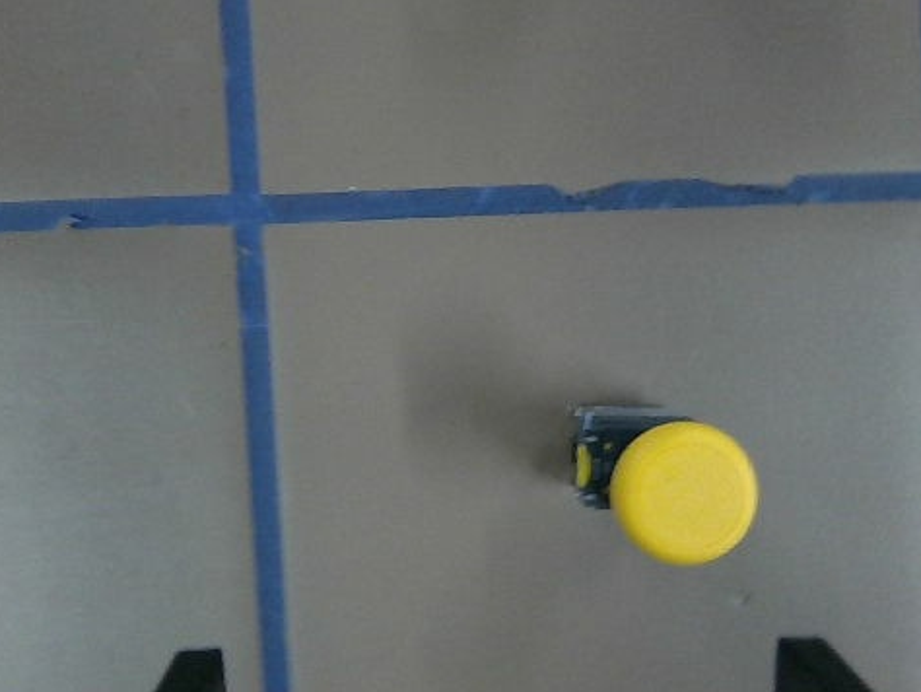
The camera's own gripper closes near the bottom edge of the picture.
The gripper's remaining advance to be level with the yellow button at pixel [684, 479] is 82 mm.
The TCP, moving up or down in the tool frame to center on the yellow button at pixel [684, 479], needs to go 13 mm up.
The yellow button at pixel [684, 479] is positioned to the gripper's right.
